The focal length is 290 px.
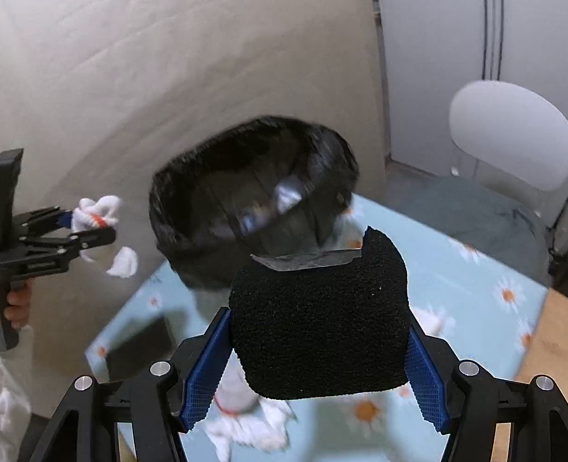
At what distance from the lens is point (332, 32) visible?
62.5 cm

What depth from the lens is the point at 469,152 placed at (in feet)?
2.44

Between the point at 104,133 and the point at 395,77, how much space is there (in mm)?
1229

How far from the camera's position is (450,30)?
774 millimetres

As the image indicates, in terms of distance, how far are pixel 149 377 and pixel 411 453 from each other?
326 mm

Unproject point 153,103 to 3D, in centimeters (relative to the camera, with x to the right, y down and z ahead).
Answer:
(-23.2, -22.2, 42.9)

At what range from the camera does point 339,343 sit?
9.8 cm

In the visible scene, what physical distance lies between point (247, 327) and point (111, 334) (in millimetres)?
514

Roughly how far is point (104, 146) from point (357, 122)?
746mm

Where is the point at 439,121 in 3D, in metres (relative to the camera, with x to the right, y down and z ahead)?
(0.717, -0.524, 1.128)

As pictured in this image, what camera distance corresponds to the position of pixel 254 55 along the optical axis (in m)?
0.52

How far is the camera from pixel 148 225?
519 mm

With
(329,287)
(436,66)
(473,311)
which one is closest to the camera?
(329,287)

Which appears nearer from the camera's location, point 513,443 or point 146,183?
point 513,443

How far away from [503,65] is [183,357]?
1.25m

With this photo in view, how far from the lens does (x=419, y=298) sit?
355mm

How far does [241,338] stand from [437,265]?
1.191 ft

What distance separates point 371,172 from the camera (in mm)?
1075

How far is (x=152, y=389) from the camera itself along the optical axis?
65 mm

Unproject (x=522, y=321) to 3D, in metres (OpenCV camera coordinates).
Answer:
(0.325, 0.123, 0.276)

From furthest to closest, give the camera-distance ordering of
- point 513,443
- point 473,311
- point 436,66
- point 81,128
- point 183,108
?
point 436,66 → point 183,108 → point 81,128 → point 473,311 → point 513,443

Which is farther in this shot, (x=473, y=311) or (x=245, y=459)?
(x=473, y=311)

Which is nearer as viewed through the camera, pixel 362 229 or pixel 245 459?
pixel 245 459
